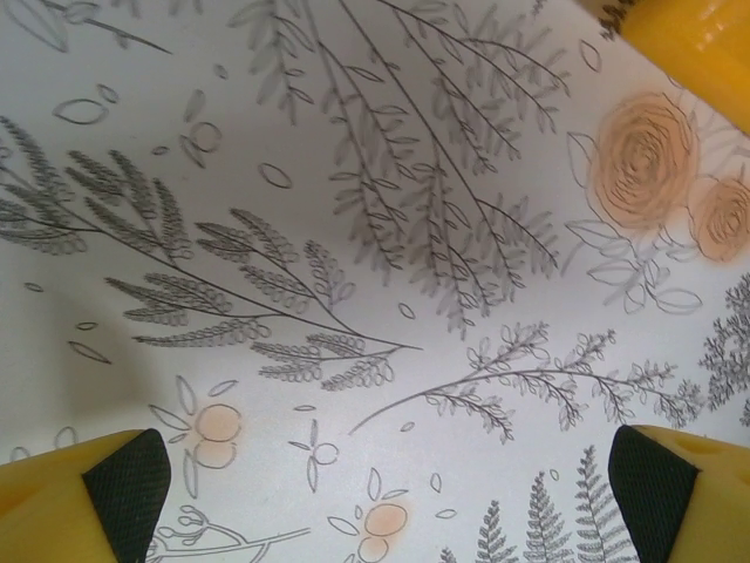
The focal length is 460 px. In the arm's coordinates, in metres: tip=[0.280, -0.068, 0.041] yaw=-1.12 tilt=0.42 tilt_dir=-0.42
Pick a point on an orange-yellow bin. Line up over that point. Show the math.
Orange-yellow bin: pixel (691, 47)
Spot straight below the gripper: (350, 393)
Gap right in the image ≈ 0.071 m
Gap up in the image ≈ 0.082 m
Image right, in the arm's axes = (cos(yaw), sin(yaw)) = (cos(-1.12), sin(-1.12)) = (0.436, -0.900)
Image up, in the arm's axes = (-sin(yaw), cos(yaw)) = (0.900, 0.436)
Move = gap right * image right + gap up * image up = 0.071 * (0.436, -0.900) + 0.082 * (0.900, 0.436) = (0.105, -0.028) m
Target = tip + move = (0.280, -0.068) + (0.105, -0.028) = (0.385, -0.096) m
Length of the move = sqrt(0.105^2 + (-0.028)^2) = 0.109 m
Lined up before the move (within 0.02 m)? 0.109 >= 0.02, so no
